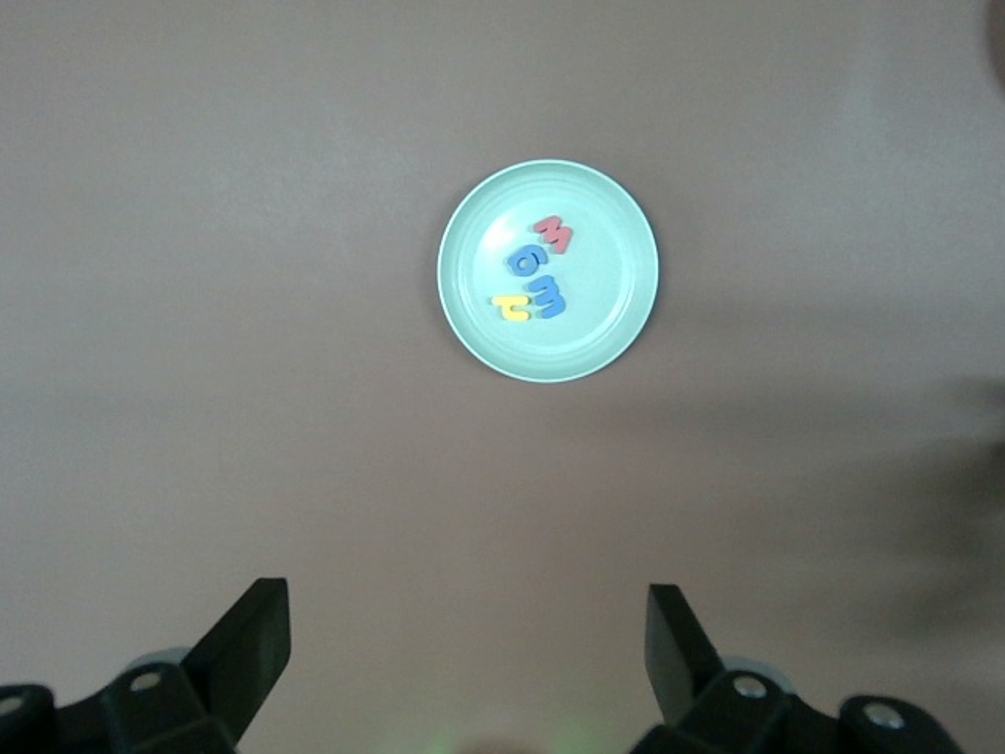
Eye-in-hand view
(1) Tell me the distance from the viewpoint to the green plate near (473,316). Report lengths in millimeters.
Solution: 580 mm.
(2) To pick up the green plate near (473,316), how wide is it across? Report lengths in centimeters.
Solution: 20.1 cm.
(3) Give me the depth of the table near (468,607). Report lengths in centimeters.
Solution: 65.4 cm.
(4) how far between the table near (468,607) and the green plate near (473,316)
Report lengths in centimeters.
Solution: 31.3 cm.
